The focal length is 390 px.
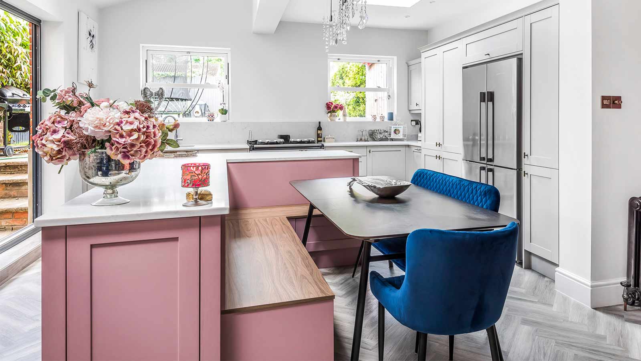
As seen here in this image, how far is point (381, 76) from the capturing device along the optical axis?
20.9 ft

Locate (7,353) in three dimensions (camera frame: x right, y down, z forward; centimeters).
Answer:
(-161, 89, 203)

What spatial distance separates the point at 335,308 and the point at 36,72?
3550 millimetres

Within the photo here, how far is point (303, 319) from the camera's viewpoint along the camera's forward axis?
157 cm

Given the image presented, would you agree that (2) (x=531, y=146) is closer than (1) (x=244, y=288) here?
No

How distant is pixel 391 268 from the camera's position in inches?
128

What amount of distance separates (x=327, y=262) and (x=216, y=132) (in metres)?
3.05

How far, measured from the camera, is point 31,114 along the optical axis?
3590 millimetres

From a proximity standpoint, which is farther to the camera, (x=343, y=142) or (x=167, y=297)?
(x=343, y=142)

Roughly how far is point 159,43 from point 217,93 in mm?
980

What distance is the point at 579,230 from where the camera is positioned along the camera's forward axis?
262 cm

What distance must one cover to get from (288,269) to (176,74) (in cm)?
455

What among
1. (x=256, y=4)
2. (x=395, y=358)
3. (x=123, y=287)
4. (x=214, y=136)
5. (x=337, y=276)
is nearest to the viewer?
(x=123, y=287)

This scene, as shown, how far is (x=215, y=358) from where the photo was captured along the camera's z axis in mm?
1368

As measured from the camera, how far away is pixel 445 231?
54.6 inches

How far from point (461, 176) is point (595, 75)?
185 centimetres

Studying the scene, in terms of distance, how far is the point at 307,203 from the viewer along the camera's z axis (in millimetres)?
3451

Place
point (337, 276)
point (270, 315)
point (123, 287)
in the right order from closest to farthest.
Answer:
point (123, 287) → point (270, 315) → point (337, 276)

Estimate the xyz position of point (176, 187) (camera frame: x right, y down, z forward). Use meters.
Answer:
(-0.65, 0.03, 1.77)

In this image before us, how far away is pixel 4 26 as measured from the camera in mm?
3238

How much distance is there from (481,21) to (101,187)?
5018 mm

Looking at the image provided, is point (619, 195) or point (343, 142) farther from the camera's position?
point (343, 142)

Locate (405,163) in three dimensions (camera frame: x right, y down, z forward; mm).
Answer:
(1254, -252, 5812)
